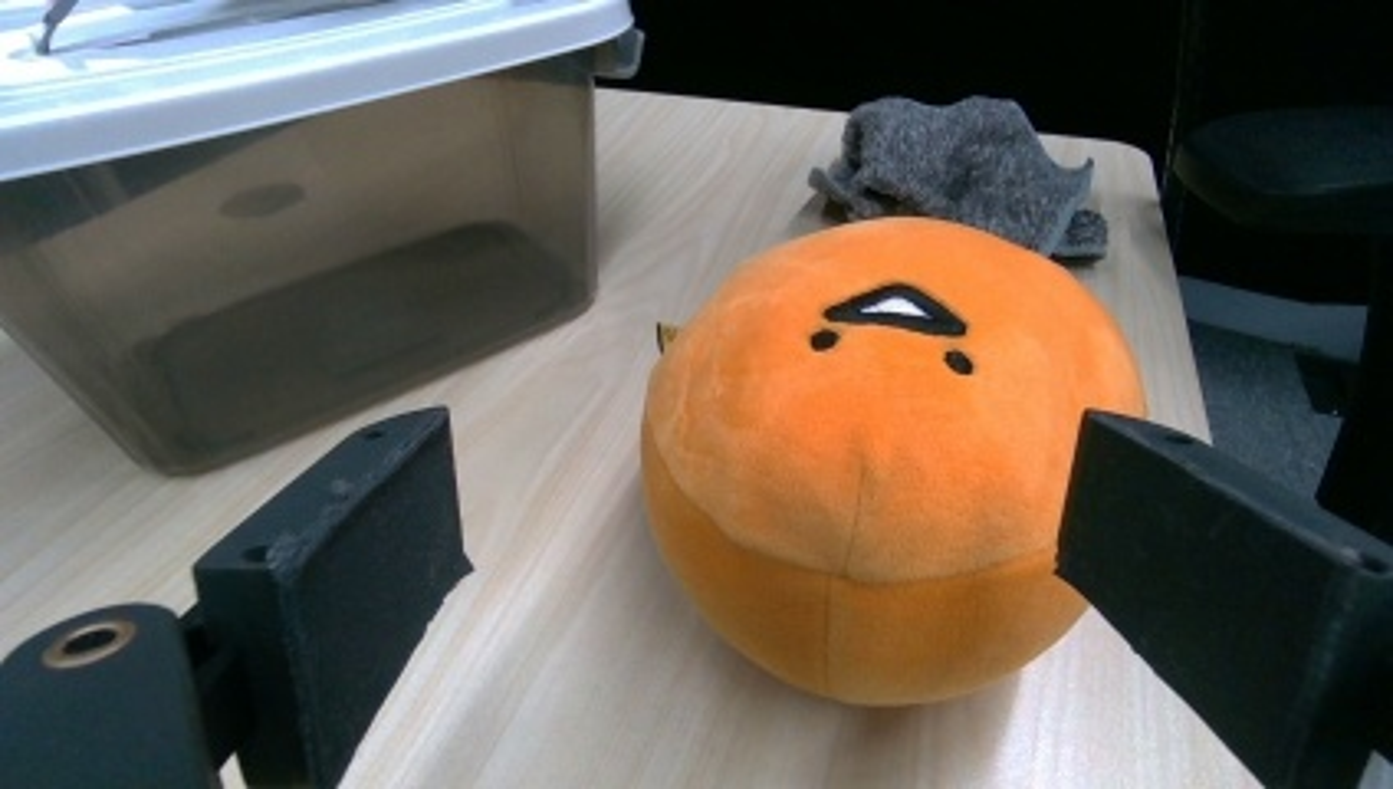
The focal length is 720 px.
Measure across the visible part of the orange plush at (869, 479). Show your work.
Physical span ≈ 11.4 cm
Opposite edges: (805, 691), (947, 226)
Span in the image = √((947 - 805)² + (691 - 226)²) = 486 px
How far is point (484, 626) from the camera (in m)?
0.213
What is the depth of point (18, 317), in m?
0.211
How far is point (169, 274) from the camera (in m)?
0.224
